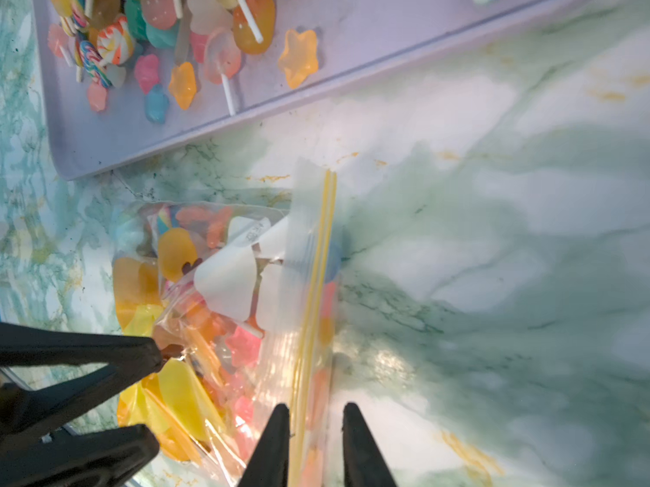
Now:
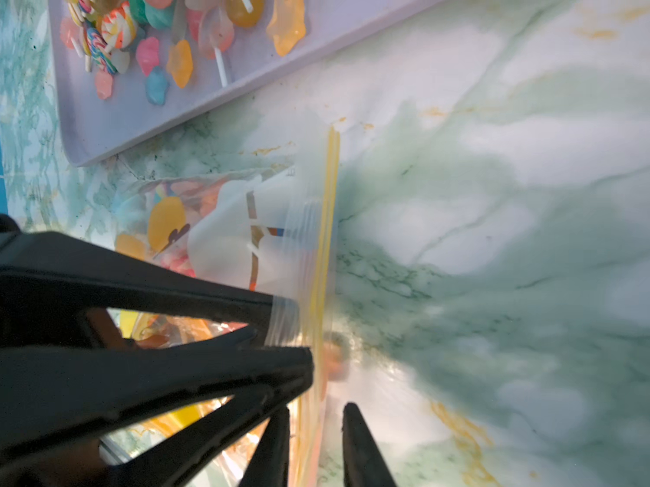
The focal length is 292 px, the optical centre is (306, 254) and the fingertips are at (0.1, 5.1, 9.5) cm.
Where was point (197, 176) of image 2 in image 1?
[202, 203]
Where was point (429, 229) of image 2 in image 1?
[442, 267]
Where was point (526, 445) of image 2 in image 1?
[536, 476]
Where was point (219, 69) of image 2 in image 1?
[226, 96]
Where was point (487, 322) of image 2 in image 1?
[499, 359]
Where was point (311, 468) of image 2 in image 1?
out of view
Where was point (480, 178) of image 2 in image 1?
[492, 222]
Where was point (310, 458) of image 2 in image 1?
[312, 486]
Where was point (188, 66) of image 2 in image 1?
[191, 88]
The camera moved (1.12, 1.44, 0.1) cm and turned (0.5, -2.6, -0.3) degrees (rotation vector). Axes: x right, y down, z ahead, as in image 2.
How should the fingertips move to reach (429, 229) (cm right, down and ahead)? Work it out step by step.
In image 1: (442, 267)
Lens distortion: small
With the camera's turn undone = (442, 267) rotated by (-0.5, 2.6, 0.3) degrees = (458, 271)
Shift in y = 271 - 229 = 42 px
Pixels from centre = 271 - 254 = 17 px
Depth = (focal length * move down - pixels from centre * move ahead) / shift = (292 * 1.44 - 17 * 0.1) / 42 = (420.48 - 1.7) / 42 = 418.78 / 42 = 10.0 cm
Right of the camera = (x - centre x) * depth / focal length = (429 - 306) * 10.0 / 292 = 4.2 cm
Down from the camera = (y - centre y) * depth / focal length = (229 - 254) * 10.0 / 292 = -0.9 cm
Offset = (right, down, depth) - fingertips = (4.2, -0.9, 10.0) - (0.1, 5.1, 9.5) = (4.1, -6.0, 0.5) cm
Is that point where the fingertips would close? no
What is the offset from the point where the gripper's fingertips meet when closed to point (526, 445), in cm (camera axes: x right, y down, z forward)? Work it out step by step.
In image 1: (536, 476)
Lens distortion: small
With the camera's turn undone = (536, 476) rotated by (-0.5, 2.6, 0.3) degrees = (559, 490)
Shift in y = 490 - 445 = 45 px
Pixels from centre = 490 - 254 = 236 px
Depth = (focal length * move down - pixels from centre * move ahead) / shift = (292 * 1.44 - 236 * 0.1) / 45 = (420.48 - 23.6) / 45 = 396.88 / 45 = 8.8 cm
Right of the camera ≈ 6.6 cm
Down from the camera ≈ 5.4 cm
Offset = (right, down, depth) - fingertips = (6.6, 5.4, 8.8) - (0.1, 5.1, 9.5) = (6.5, 0.3, -0.7) cm
Is that point where the fingertips would close? no
